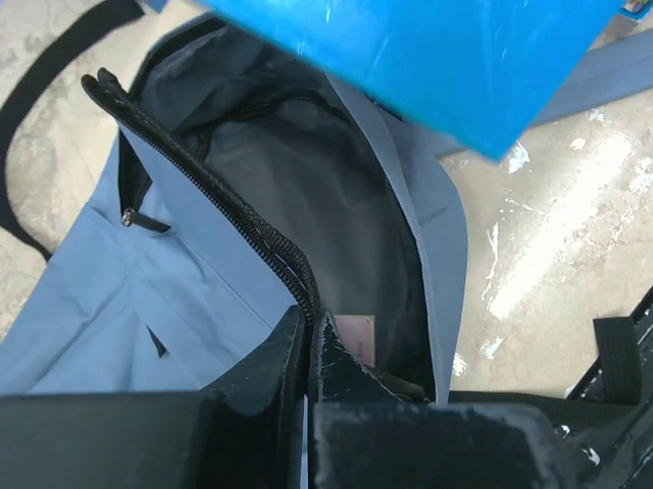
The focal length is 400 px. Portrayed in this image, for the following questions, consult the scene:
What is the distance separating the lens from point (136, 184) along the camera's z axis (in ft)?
1.145

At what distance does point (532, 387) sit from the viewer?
0.326 meters

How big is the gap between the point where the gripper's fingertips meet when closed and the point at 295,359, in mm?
54

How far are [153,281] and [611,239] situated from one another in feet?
1.275

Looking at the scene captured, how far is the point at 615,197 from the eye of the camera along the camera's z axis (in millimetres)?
316

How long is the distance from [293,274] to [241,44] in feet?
0.735

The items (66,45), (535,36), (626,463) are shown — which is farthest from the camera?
(66,45)

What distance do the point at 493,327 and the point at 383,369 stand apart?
0.100m

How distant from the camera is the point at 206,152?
0.353 meters

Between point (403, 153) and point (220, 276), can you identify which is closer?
point (403, 153)

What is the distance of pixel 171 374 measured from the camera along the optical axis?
0.343 m

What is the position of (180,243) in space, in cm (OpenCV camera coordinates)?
(-13.4, -0.3, 34.7)

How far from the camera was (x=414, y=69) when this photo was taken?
13.5 centimetres

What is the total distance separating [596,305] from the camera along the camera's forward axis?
317 mm

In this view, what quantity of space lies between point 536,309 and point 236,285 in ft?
0.815

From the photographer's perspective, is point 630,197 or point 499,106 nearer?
point 499,106

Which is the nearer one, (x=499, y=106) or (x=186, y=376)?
(x=499, y=106)

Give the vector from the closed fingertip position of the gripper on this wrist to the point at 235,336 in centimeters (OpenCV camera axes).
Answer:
(-7.3, 5.0, 18.3)

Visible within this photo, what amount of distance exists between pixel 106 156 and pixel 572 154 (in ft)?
1.455

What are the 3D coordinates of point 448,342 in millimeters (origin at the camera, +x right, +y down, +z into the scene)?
(90, 74, 310)

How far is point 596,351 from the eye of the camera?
1.037ft

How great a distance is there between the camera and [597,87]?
1.037 feet

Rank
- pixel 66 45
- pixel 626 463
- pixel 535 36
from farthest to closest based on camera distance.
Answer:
pixel 66 45
pixel 626 463
pixel 535 36

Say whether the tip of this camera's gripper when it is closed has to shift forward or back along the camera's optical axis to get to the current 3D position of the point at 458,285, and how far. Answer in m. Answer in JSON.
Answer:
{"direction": "forward", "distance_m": 0.161}

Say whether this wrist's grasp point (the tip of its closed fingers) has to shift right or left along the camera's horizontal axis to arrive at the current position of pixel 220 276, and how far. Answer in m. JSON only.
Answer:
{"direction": "left", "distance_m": 0.086}

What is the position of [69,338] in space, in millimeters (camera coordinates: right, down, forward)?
(-242, 84, 361)

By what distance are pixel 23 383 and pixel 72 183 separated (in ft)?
0.663
